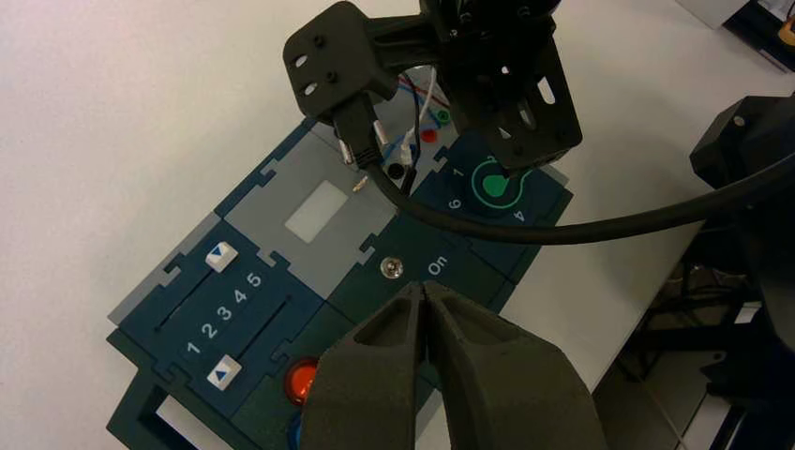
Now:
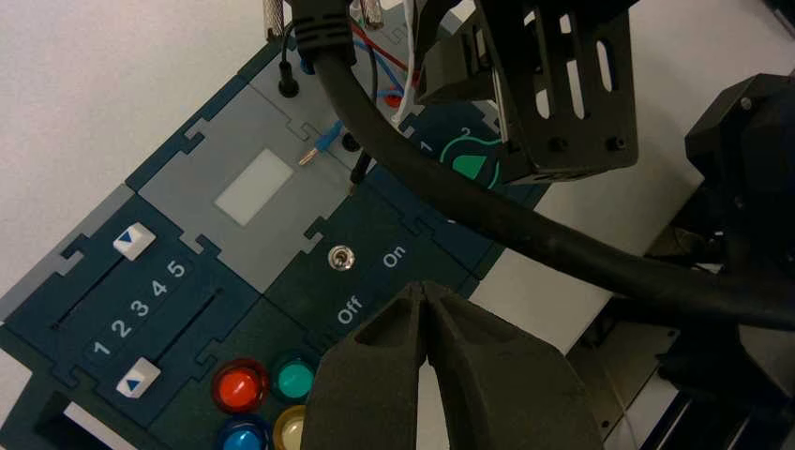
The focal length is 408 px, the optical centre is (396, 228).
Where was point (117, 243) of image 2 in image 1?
[210, 256]
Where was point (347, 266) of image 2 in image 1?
[397, 275]
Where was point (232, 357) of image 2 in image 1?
[301, 355]
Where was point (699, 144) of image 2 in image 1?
[702, 158]
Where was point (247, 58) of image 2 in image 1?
[302, 118]
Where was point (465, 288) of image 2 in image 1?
[501, 293]
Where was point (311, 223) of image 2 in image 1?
[365, 239]
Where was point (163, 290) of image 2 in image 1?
[243, 297]
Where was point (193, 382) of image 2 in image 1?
[268, 377]
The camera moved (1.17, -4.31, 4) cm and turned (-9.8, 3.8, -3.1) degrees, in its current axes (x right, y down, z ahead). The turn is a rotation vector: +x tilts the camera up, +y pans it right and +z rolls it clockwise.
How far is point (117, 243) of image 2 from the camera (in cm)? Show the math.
In image 1: (210, 256)
Lens distortion: small
Corrected for the turn = (210, 256) rotated by (9.8, -3.8, 3.1) degrees = (176, 175)
Disparity in y = 175 − 243 = -68 px
Pixels from centre = 175 − 228 = -53 px
Depth = (focal length × move down − pixels from centre × move ahead) / disparity = (408 × (-4.31) − (-53) × 4) / (-68) = (-1758.48 − (-212)) / (-68) = -1546.48 / (-68) = 22.7 cm
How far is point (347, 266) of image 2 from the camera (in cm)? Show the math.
In image 1: (397, 275)
Lens distortion: small
Corrected for the turn = (397, 275) rotated by (9.8, -3.8, 3.1) degrees = (369, 204)
Disparity in y = 204 − 266 = -62 px
Pixels from centre = 204 − 228 = -24 px
Depth = (focal length × move down − pixels from centre × move ahead) / disparity = (408 × (-4.31) − (-24) × 4) / (-62) = (-1758.48 − (-96)) / (-62) = -1662.48 / (-62) = 26.8 cm
